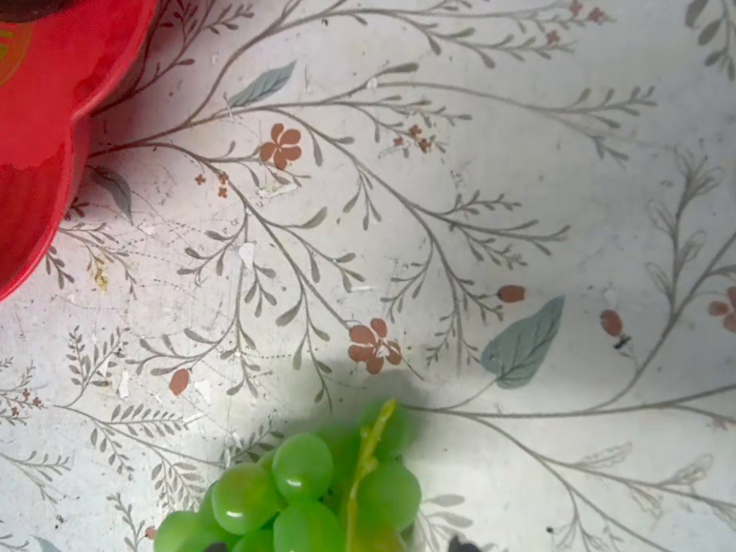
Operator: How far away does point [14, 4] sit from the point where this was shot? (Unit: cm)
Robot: ~17.0cm.
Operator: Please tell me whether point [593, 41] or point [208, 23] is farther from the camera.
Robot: Point [208, 23].
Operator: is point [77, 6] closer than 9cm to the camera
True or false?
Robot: False.
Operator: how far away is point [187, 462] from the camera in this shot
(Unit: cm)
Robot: ~19.0cm.
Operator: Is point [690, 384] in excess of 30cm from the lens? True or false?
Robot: False.
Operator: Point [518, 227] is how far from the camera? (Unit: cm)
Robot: ~16.4cm.
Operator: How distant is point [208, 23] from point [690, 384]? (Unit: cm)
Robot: ~20.1cm.
